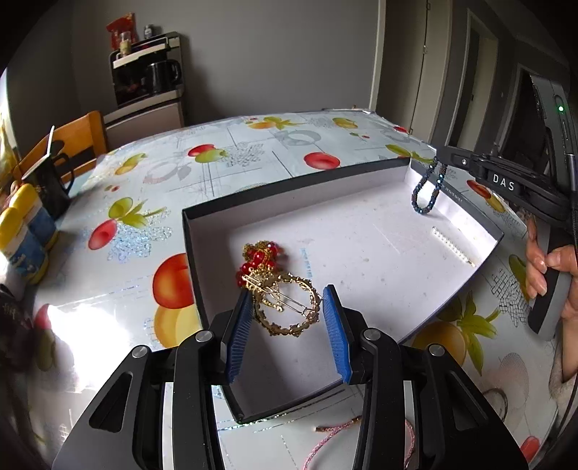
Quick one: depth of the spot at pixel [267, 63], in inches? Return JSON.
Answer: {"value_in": 39.3}
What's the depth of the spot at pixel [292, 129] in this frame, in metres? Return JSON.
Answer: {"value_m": 0.420}
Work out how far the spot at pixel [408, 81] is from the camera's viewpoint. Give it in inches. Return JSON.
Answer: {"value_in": 62.2}
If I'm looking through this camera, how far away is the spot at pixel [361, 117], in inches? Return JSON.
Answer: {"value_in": 20.6}
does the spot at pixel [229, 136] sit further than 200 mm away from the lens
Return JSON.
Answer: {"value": true}
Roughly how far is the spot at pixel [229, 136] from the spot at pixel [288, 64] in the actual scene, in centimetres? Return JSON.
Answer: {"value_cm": 106.8}
